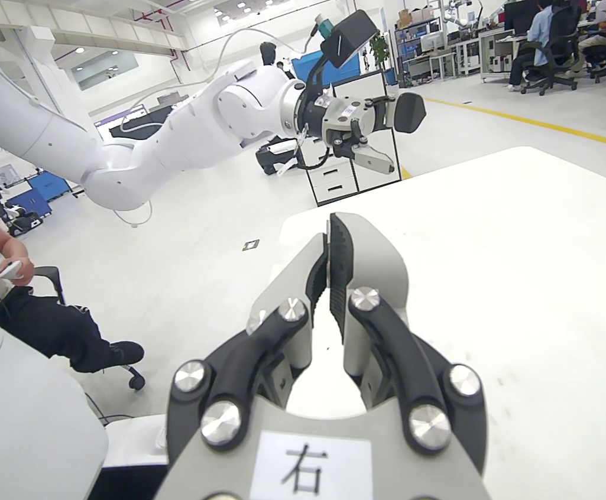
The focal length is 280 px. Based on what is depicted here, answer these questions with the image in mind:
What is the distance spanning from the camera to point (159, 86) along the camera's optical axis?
574.8 centimetres

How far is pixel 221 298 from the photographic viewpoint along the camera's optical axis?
5.974 feet

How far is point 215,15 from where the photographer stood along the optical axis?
17.862ft

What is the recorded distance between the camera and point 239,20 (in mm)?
5444

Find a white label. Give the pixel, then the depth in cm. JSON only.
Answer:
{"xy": [311, 468], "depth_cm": 5.7}

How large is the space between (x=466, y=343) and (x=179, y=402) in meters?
0.29

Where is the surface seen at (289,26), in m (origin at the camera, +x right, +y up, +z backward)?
(-0.263, 4.614, -5.417)

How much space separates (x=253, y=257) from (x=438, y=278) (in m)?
1.83

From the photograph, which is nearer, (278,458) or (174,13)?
(278,458)

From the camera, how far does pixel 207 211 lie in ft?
11.04

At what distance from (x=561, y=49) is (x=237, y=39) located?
546.9cm

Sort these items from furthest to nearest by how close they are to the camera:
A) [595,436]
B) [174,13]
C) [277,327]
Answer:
1. [174,13]
2. [595,436]
3. [277,327]

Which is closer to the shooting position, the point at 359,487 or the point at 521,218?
the point at 359,487

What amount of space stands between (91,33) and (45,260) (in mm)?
4480

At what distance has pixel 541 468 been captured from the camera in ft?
0.60

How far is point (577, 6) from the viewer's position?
8.734 feet

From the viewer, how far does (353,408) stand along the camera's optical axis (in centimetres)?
27.1

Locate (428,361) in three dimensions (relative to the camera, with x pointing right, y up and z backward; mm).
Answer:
(32, -28, -71)
